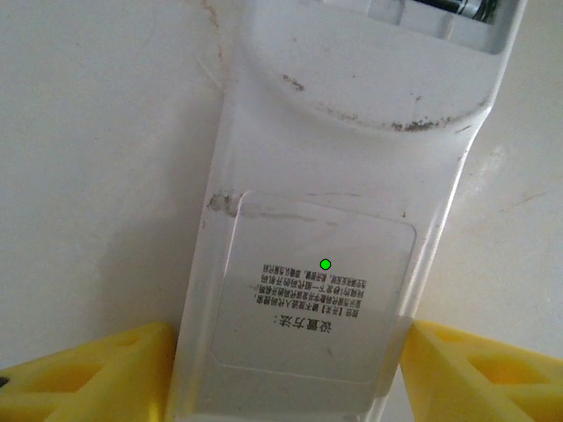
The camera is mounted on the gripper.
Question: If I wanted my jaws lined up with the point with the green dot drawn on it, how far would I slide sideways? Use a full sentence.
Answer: 0.008 meters to the right to line up with the point with the green dot drawn on it.

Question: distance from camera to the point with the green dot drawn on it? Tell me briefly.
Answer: Estimated at 0.075 meters.

